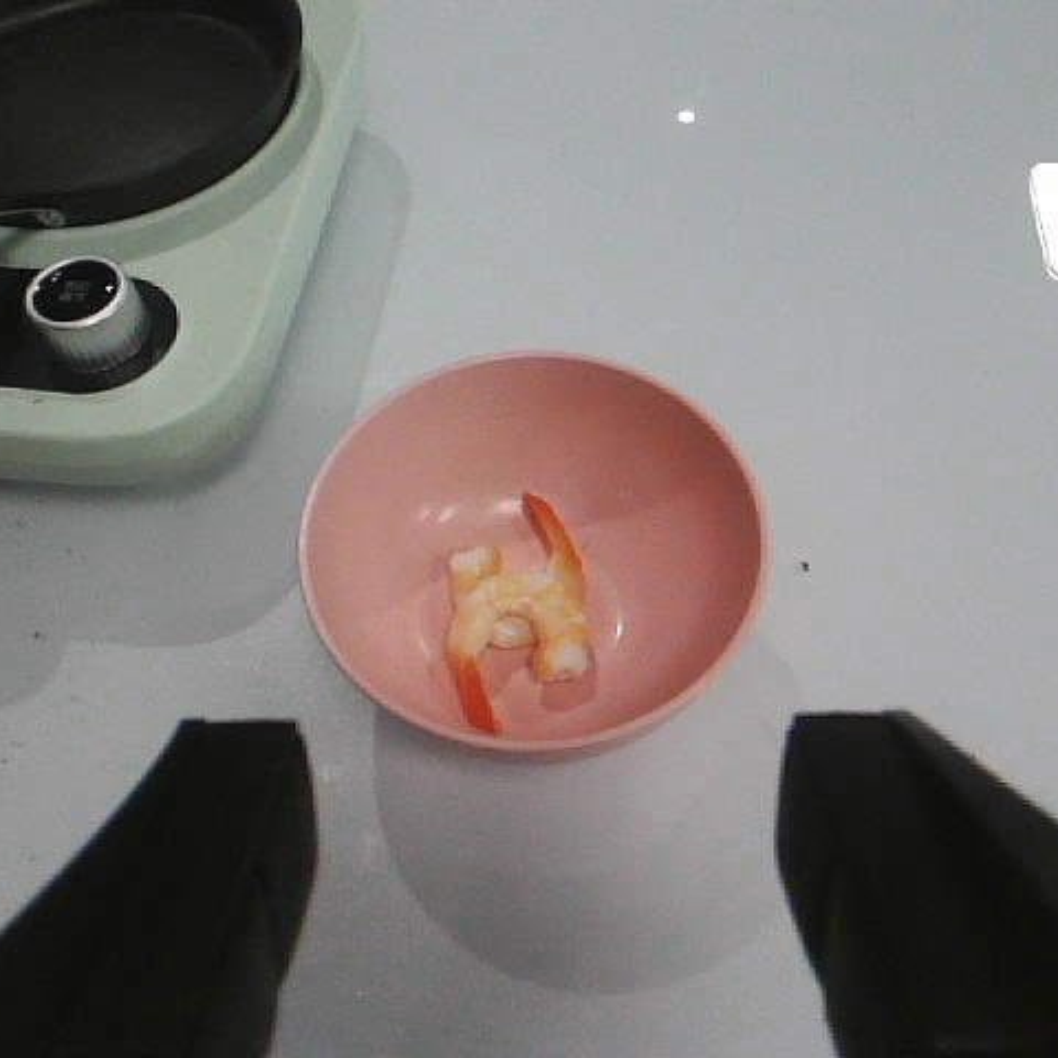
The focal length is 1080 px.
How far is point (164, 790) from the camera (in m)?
0.098
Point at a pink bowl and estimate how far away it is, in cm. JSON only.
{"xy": [653, 494], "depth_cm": 35.8}
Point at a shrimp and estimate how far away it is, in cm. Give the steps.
Pixel: (521, 607)
Opposite edges: (452, 617), (583, 607)
Apparent size = √((583 − 452)² + (617 − 607)²) = 131 px
Physical size ≈ 4.2 cm
Depth = focal length × physical size ÷ apparent size = 1080 × 4.2 ÷ 131 = 34.6 cm
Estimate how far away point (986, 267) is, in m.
0.450
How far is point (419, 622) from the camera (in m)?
0.348
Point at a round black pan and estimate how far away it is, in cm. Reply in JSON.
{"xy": [95, 111], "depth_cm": 42.6}
